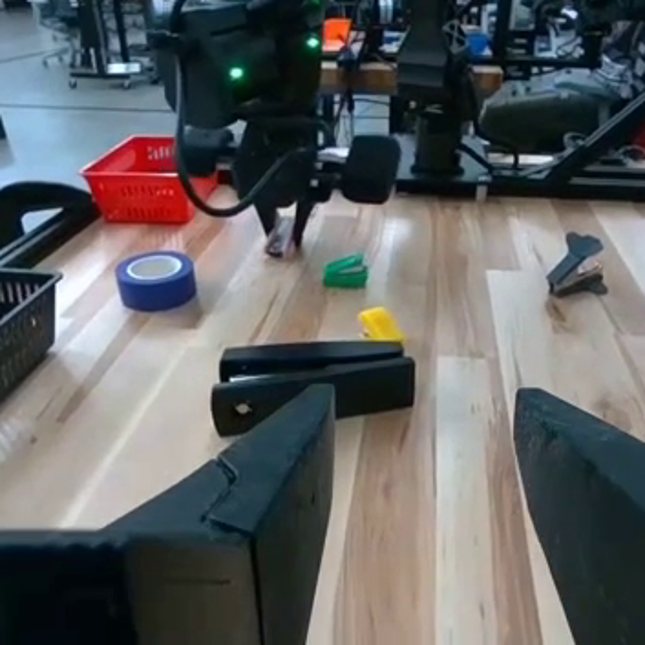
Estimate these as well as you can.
Give the straight-line distance between the blue tape roll and the tool tip. Give it in cm.
=> 41.5
